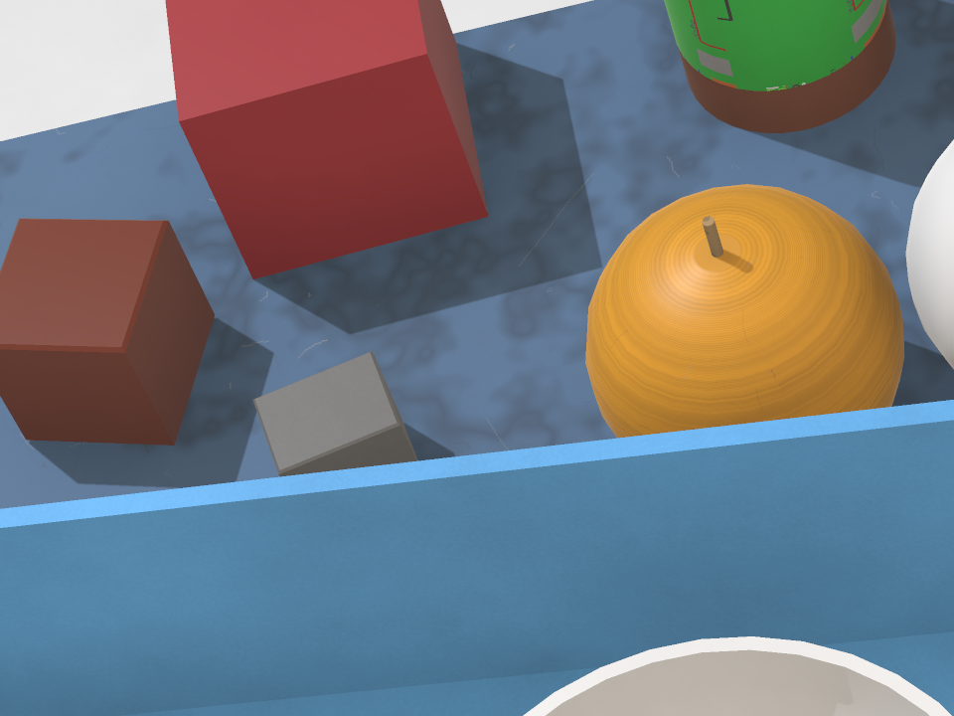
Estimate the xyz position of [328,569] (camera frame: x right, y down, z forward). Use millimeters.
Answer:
(-30, 42, 684)

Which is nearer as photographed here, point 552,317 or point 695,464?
point 695,464

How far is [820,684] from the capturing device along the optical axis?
0.648m

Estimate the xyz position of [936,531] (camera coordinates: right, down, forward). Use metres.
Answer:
(0.089, 0.034, 0.666)

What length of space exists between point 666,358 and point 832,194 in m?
0.102

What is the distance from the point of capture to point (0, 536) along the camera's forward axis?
0.679 m

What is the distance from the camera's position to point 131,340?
2.465 ft

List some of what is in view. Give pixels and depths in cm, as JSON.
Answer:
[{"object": "block", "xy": [325, 122], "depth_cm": 76.3}]

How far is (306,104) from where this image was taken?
75.8cm

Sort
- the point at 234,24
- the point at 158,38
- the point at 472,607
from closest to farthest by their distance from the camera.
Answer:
the point at 472,607 → the point at 234,24 → the point at 158,38

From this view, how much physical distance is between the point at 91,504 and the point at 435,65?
14.6cm

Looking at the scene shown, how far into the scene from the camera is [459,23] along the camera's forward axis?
1685mm

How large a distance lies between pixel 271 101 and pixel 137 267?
0.155ft

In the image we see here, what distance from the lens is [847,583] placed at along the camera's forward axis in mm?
682

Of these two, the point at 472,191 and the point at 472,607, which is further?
the point at 472,191

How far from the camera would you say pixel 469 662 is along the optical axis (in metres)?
0.710

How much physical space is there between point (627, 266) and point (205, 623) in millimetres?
113

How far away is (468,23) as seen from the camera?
1.684 metres
